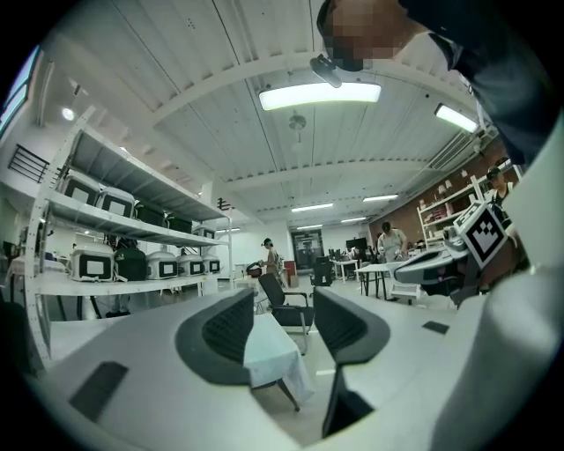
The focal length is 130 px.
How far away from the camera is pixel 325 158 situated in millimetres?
2306

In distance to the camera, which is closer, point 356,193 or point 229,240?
point 229,240

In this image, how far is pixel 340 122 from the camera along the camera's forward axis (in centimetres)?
151.7

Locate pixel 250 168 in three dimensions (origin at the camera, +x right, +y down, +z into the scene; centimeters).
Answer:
(-61.1, -108.3, 242.8)

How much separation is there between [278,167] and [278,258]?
6.411ft

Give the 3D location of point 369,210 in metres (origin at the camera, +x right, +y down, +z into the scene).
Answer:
(3.901, -0.638, 5.286)

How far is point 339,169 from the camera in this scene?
95.42 inches

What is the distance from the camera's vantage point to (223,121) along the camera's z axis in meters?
1.370

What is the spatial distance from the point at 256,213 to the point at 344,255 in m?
3.454

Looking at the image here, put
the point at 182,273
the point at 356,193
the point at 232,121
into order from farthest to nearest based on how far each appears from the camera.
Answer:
the point at 356,193
the point at 232,121
the point at 182,273

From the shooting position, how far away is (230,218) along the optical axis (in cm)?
191.3

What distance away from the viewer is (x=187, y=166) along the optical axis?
172.5cm

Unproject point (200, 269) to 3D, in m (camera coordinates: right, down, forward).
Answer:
(-0.961, 0.528, 1.375)

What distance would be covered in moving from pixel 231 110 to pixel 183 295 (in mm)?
4141

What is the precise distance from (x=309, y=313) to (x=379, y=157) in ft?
10.071

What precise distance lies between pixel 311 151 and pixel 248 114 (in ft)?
3.943

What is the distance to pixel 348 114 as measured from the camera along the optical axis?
4.498 ft

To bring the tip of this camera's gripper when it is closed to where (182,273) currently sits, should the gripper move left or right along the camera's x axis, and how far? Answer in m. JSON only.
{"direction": "left", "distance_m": 1.061}

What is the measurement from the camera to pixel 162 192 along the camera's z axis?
101.8 cm

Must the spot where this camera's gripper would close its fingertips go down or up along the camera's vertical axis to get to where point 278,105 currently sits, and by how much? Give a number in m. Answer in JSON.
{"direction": "up", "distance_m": 1.170}

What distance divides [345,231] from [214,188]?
508.3 centimetres

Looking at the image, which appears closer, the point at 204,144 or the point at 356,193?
the point at 204,144

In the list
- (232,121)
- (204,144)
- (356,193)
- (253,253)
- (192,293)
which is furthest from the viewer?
(253,253)

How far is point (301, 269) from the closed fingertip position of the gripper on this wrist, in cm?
544.1

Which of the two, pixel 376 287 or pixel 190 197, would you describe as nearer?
pixel 190 197

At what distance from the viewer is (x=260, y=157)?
215.3 cm

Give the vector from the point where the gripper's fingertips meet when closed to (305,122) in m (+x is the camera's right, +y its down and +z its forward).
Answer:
(0.234, -1.118, 1.070)
